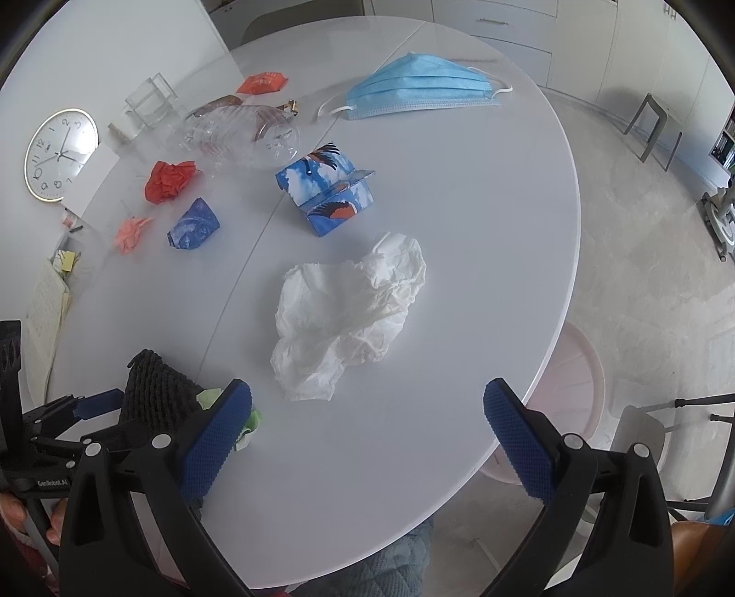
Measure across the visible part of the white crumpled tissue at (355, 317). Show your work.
Actual size ≈ 9.0 cm
Opposite edges: (275, 346), (416, 296)
Apparent size = √((416 - 275)² + (346 - 296)²) = 150 px
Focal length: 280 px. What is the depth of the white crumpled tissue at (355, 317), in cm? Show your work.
Depth = focal length × actual size / apparent size = 280 × 9.0 / 150 = 16.8 cm
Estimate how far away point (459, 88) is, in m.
0.23
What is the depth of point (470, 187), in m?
0.20
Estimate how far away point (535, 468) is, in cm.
6.3
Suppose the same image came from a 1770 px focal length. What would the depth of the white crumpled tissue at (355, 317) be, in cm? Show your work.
Depth = focal length × actual size / apparent size = 1770 × 9.0 / 150 = 106.2 cm
